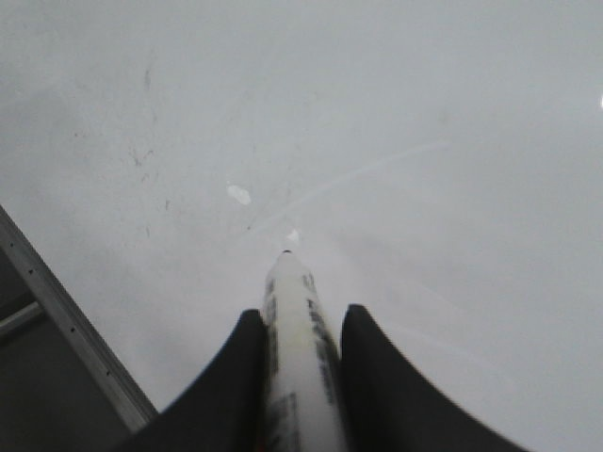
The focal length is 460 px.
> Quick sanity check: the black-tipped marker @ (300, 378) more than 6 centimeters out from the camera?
yes
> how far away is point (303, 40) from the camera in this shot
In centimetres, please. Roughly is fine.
25 centimeters
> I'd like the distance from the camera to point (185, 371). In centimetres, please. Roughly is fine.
25 centimeters
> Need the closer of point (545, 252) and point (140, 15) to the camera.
point (545, 252)
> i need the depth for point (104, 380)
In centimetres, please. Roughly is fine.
27 centimeters
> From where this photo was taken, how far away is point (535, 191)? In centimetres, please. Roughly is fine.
18 centimeters
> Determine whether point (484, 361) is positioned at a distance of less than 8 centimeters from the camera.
no
